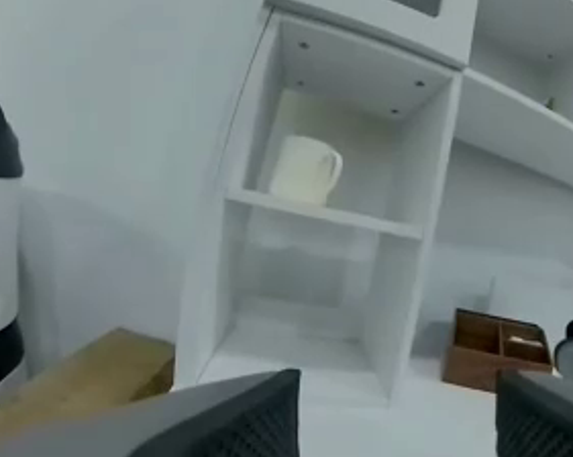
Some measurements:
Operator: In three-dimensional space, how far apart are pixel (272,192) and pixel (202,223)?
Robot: It comes to 4.3 inches.
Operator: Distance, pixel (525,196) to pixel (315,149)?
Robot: I'd say 23.6 inches.
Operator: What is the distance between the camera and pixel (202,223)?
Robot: 14.9 inches from the camera.
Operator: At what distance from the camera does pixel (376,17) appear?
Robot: Looks like 14.0 inches.
